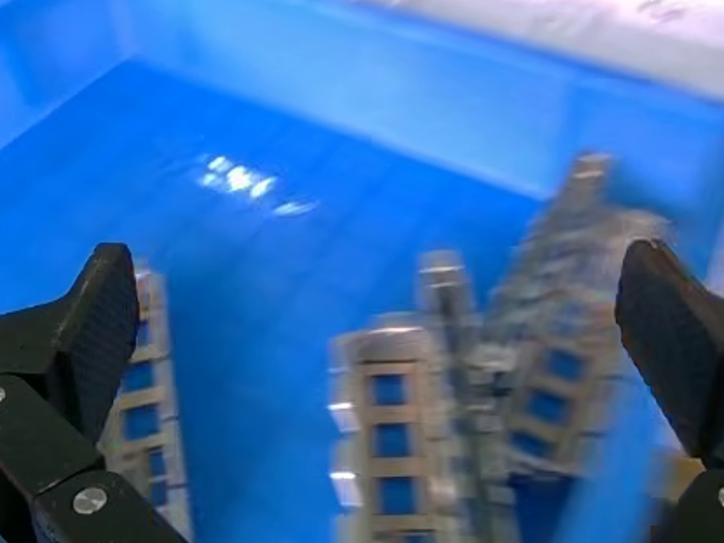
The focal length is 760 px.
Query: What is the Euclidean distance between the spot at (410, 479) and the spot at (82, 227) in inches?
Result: 8.9 inches
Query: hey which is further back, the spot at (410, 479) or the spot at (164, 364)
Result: The spot at (164, 364)
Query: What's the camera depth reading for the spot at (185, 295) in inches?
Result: 14.0 inches
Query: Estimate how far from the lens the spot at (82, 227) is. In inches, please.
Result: 15.3 inches
